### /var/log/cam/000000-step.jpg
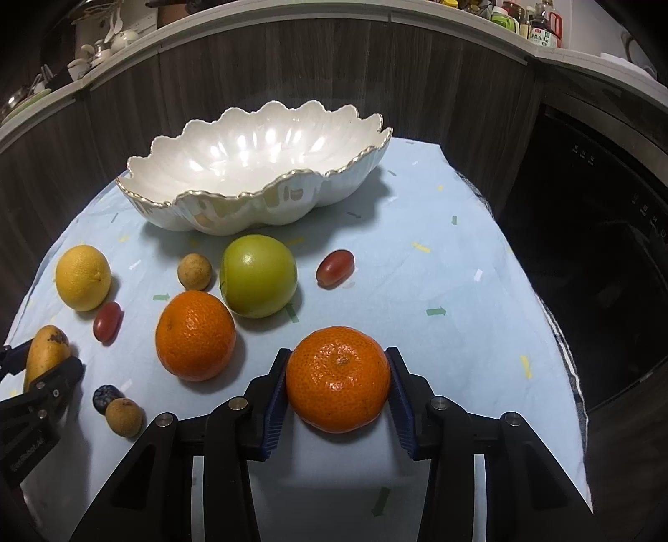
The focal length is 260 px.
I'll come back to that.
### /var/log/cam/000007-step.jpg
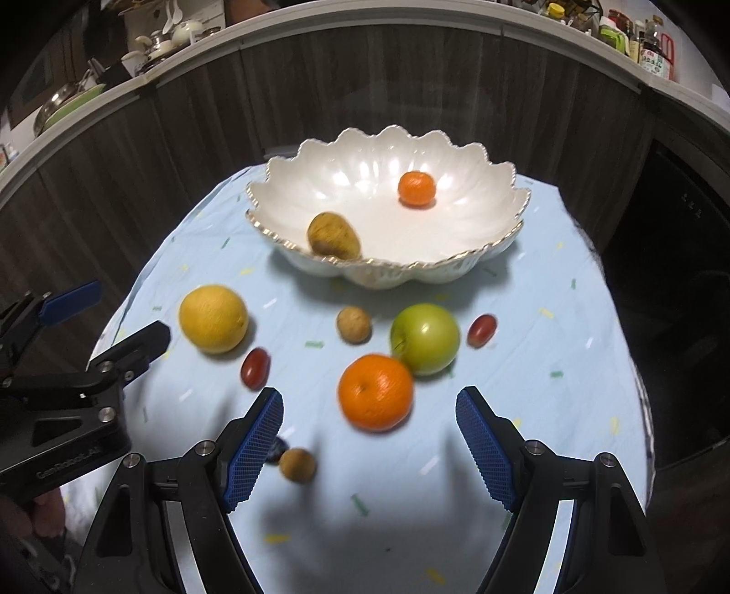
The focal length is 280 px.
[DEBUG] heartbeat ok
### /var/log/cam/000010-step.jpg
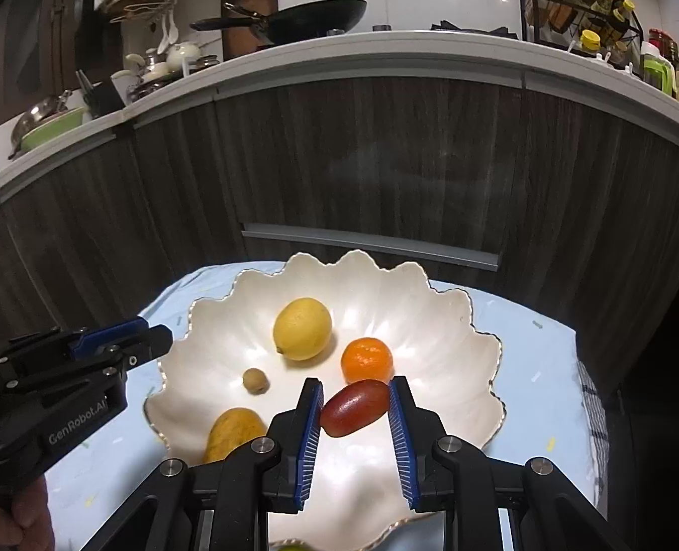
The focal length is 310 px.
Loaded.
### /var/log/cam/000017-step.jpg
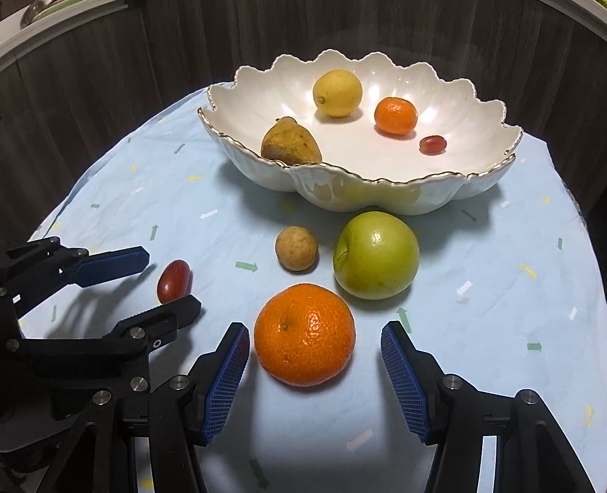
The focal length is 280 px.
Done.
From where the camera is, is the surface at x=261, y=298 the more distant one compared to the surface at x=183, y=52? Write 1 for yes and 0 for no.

0

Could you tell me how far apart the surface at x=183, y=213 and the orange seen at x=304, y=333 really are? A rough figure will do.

15 cm

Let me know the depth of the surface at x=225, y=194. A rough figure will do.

22 cm

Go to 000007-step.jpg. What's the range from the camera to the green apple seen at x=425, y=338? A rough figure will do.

17 cm

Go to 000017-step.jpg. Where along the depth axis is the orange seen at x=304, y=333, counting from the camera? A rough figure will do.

11 cm

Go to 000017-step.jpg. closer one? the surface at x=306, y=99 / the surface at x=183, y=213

The surface at x=183, y=213

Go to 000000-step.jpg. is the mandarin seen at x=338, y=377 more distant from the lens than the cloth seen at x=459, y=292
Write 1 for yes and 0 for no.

0

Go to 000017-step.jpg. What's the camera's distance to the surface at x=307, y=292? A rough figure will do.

12 cm

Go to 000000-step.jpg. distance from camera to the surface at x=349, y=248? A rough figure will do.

19 cm

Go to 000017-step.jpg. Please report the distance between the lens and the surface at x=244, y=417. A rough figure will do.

12 cm

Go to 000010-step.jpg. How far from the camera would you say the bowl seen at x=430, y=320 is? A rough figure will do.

28 cm

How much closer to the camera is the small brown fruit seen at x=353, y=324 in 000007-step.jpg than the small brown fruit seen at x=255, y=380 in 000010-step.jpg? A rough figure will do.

6 cm

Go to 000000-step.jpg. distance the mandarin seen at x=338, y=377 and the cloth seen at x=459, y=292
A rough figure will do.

12 cm

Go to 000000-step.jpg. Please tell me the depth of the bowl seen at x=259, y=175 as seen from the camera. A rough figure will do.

26 cm

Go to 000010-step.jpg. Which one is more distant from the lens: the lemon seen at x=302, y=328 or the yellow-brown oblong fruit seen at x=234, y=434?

The lemon

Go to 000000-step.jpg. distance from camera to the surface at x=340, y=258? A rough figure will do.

17 cm

